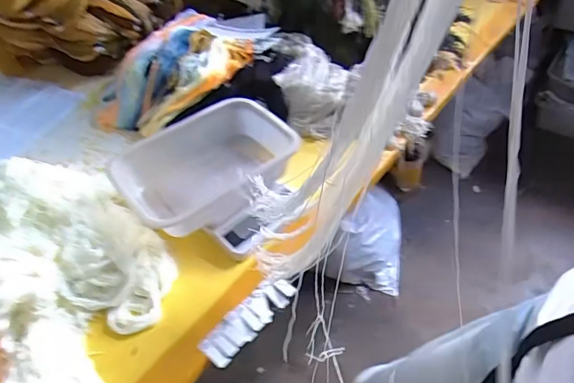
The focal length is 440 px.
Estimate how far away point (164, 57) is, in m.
0.920
